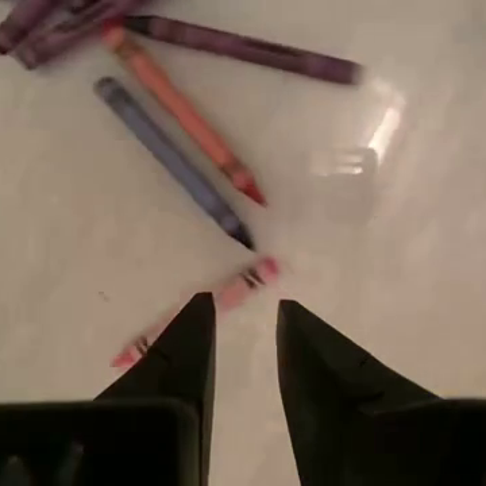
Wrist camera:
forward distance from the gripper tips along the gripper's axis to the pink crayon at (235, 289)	103 millimetres
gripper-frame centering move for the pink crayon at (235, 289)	right: 6 millimetres; down: 43 millimetres
